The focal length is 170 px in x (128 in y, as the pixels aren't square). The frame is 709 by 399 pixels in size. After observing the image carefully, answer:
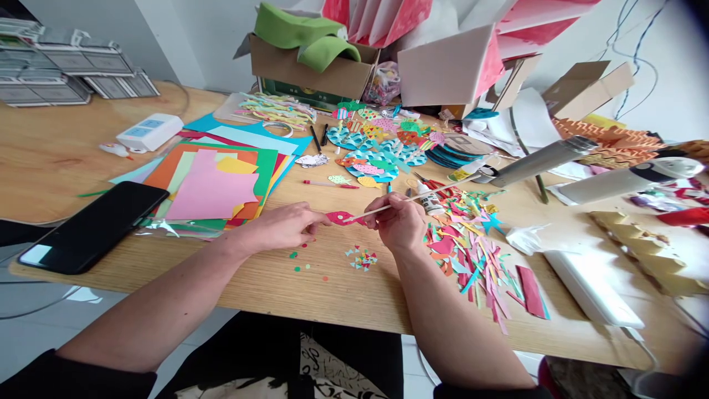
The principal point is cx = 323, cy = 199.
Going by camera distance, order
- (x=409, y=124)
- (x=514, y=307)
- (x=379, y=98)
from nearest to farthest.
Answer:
(x=514, y=307) → (x=409, y=124) → (x=379, y=98)

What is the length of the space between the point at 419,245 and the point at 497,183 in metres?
0.479

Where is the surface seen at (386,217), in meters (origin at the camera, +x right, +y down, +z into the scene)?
(0.101, 0.039, 0.276)

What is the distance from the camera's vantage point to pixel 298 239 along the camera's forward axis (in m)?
0.231

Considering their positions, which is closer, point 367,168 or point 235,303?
point 235,303

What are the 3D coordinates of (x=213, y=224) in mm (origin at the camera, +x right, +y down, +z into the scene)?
(-174, 54, 273)

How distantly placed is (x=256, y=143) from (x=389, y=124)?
0.346m

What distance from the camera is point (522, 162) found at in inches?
17.50

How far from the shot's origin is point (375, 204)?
0.800 feet

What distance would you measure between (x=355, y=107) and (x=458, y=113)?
0.473 meters

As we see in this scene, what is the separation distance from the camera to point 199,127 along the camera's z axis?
41.9cm

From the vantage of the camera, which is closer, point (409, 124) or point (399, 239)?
point (399, 239)

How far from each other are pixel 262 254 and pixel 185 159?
0.967ft

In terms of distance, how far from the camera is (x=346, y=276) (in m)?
0.271

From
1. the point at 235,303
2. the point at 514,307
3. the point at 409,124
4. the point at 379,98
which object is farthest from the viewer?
the point at 379,98

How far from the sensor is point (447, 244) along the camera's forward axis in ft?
1.106

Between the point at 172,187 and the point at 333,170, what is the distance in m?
0.315

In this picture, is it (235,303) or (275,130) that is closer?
(235,303)

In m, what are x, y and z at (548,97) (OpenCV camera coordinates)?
(0.939, -0.559, 0.724)

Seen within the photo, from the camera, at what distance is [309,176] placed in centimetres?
38.8

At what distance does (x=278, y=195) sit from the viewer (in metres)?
0.342

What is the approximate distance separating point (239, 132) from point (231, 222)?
0.308 m

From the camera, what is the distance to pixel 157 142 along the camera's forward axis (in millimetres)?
360
